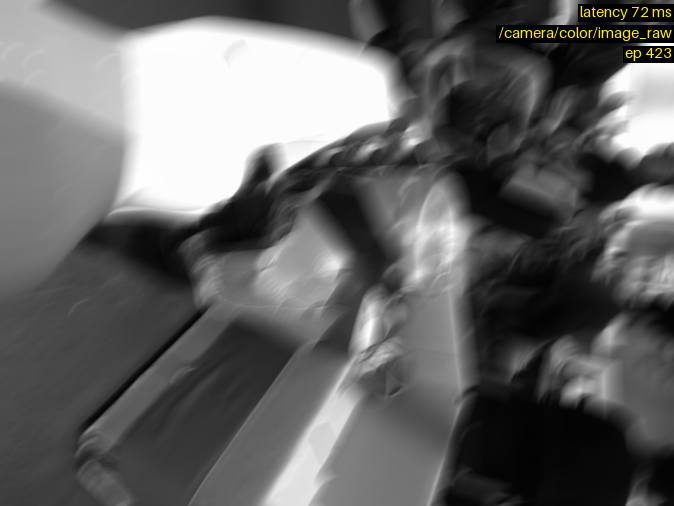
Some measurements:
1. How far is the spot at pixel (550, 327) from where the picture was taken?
The spot at pixel (550, 327) lies at roughly 1.551m from the camera.
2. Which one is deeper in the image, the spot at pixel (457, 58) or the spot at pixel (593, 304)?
Of the spot at pixel (593, 304) and the spot at pixel (457, 58), the more remote from the camera is the spot at pixel (593, 304).
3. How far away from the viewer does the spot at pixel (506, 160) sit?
The spot at pixel (506, 160) is at a depth of 1.030m.
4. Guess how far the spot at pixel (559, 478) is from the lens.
The photo places the spot at pixel (559, 478) at a depth of 0.991m.
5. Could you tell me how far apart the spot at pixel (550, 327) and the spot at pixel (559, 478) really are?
The distance separating the spot at pixel (550, 327) and the spot at pixel (559, 478) is roughly 0.666m.
